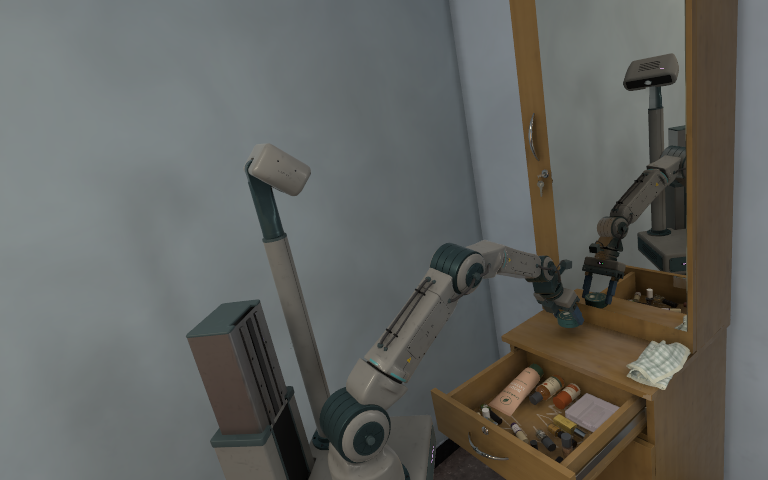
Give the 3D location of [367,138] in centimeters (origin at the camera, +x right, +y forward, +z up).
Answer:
(-5.7, 154.1, 35.0)

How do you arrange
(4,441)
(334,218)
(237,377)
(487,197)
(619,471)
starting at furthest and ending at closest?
1. (487,197)
2. (334,218)
3. (619,471)
4. (4,441)
5. (237,377)

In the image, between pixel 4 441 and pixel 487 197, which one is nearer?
pixel 4 441

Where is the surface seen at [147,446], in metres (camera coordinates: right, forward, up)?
(-0.640, 1.209, -0.559)

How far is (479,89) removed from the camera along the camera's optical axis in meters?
1.727

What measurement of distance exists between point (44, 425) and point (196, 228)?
0.580 m

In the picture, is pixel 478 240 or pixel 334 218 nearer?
pixel 334 218

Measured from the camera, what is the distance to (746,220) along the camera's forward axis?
1200mm

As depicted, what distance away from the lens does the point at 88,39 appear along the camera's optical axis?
1.036 metres

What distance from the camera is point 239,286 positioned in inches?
51.92

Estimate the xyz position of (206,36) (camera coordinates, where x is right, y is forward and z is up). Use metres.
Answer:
(-0.473, 1.190, 0.542)

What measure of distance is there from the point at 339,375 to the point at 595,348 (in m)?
0.834

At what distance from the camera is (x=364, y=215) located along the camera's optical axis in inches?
61.71

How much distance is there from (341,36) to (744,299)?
1430mm

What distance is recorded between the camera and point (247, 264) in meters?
1.327

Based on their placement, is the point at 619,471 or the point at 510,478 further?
the point at 619,471

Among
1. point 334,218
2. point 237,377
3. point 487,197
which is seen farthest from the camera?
point 487,197

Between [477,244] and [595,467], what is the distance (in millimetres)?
566

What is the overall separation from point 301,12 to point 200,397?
1.172 m

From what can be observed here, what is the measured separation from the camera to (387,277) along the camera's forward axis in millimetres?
1661

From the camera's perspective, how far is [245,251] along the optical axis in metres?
1.319

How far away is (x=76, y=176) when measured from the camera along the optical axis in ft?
3.443

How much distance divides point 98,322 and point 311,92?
869 millimetres
